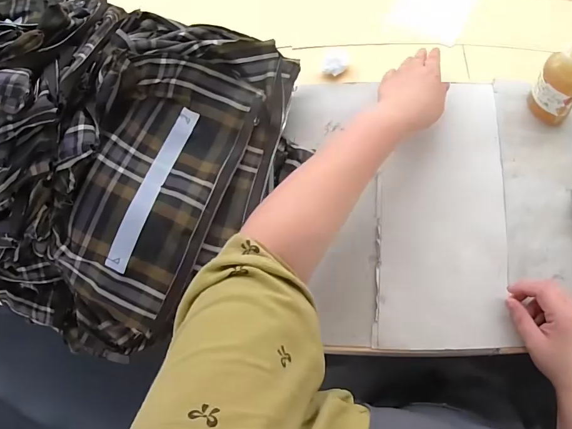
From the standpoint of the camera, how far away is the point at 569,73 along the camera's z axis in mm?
360

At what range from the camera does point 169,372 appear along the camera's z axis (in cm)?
22.3

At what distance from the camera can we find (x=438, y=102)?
15.92 inches

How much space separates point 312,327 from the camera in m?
0.300

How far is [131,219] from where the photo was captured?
40.5cm

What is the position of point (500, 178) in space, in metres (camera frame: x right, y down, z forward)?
(0.266, -0.047, 0.429)

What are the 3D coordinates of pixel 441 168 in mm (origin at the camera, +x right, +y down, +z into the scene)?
(194, -59, 454)

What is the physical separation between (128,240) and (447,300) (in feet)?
1.165

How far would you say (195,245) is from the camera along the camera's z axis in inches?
17.12

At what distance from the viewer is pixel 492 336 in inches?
14.25

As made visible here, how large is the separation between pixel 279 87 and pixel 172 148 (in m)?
0.162

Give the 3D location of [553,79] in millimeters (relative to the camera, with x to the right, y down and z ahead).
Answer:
(329, -175, 378)

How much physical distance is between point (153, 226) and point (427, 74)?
0.360 metres

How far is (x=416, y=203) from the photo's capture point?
17.64 inches

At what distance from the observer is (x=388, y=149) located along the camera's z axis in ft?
1.239
